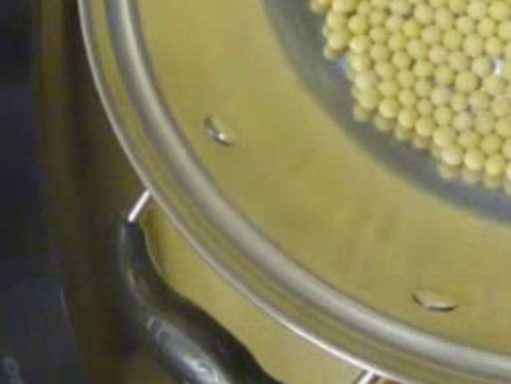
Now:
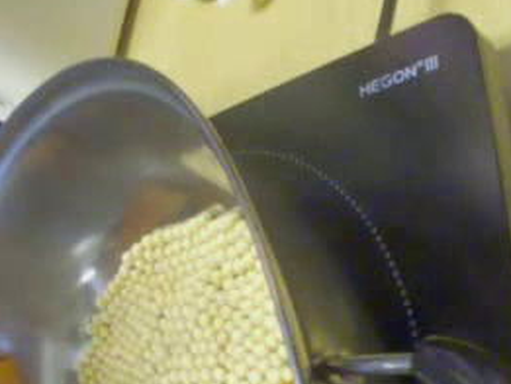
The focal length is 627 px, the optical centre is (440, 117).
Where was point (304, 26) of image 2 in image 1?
out of view
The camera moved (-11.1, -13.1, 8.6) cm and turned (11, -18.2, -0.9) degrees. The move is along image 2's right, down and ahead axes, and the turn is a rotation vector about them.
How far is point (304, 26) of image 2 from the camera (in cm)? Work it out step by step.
Same point in image 1: out of view, so can't triangulate
Estimated depth ≈ 36.0 cm
